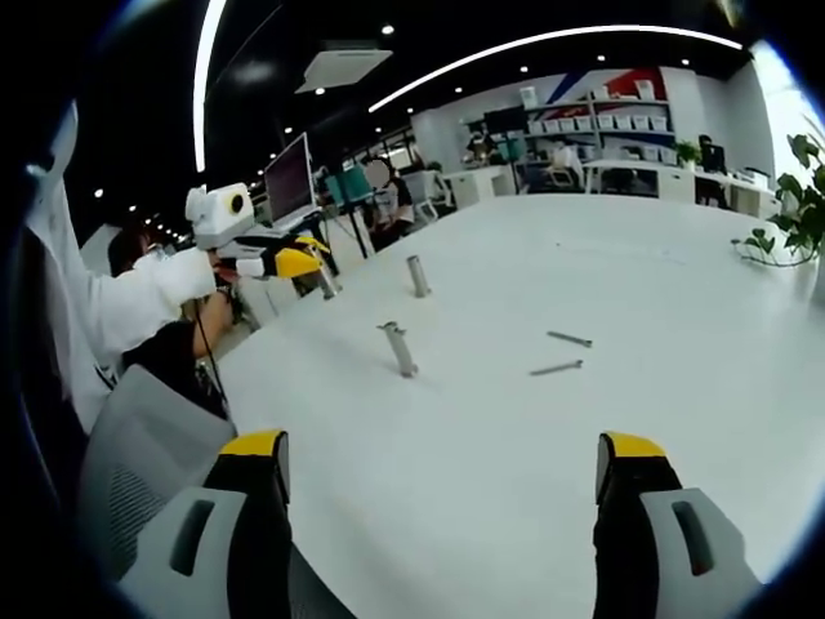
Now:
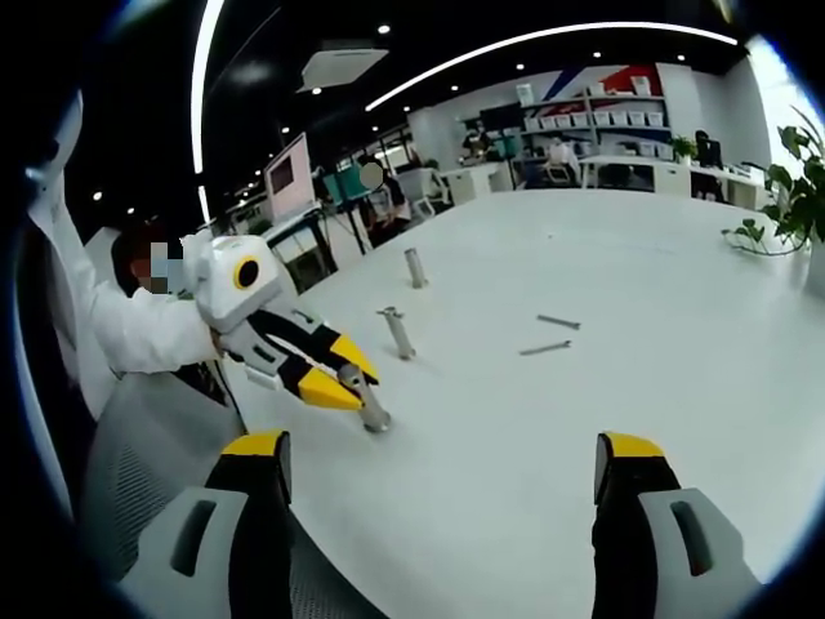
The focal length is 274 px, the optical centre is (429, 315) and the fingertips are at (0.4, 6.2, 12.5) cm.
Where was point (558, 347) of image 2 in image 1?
[570, 367]
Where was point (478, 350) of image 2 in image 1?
[485, 367]
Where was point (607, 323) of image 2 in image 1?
[616, 336]
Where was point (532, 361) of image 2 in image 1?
[542, 381]
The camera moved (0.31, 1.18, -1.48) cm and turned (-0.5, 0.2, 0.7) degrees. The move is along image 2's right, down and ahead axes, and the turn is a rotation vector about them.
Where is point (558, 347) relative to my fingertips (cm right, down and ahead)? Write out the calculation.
Same point in image 1: (570, 367)
Lens distortion: too large to triangulate
Depth by eye ≈ 24.9 cm
Right of the camera ≈ 12.8 cm
Down from the camera ≈ 3.2 cm
Offset = (right, down, depth) - fingertips = (12.8, 3.2, 24.9) - (0.4, 6.2, 12.5) = (12.4, -3.0, 12.4) cm
Would closing now pinch that exact spot? no
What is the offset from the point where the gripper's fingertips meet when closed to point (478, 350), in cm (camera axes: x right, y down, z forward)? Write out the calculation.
Same point in image 1: (485, 367)
Lens distortion: small
With the camera's turn undone = (485, 367) rotated by (0.5, -0.2, -0.7) degrees = (485, 364)
Disparity in y = 364 - 350 = 14 px
Pixels from centre = 364 - 315 = 49 px
Depth = (focal length × move down - pixels from centre × move ahead) / disparity = (274 × 1.18 - 49 × (-1.48)) / 14 = (323.32 - (-72.52)) / 14 = 395.84 / 14 = 28.3 cm
Right of the camera ≈ 5.2 cm
Down from the camera ≈ 3.7 cm
Offset = (right, down, depth) - fingertips = (5.2, 3.7, 28.3) - (0.4, 6.2, 12.5) = (4.8, -2.5, 15.8) cm
Would closing now pinch that exact spot? no
